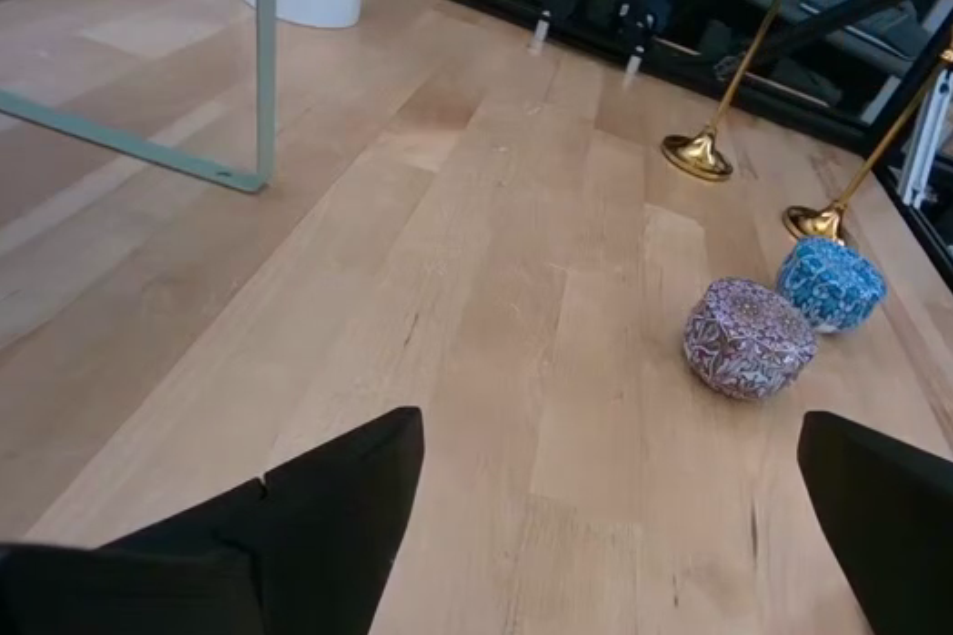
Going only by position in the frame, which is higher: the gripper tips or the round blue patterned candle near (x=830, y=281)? In the frame, the round blue patterned candle near (x=830, y=281) appears higher than the gripper tips.
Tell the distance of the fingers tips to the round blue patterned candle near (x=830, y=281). Around 30.8cm to the round blue patterned candle near (x=830, y=281).
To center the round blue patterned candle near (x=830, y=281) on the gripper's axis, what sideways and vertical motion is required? In gripper coordinates, pointing the fingers straight at the round blue patterned candle near (x=830, y=281) calls for a shift of 16.1cm to the right and 4.0cm down.
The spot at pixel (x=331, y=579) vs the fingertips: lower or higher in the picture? In the picture, the spot at pixel (x=331, y=579) appears lower than the fingertips.
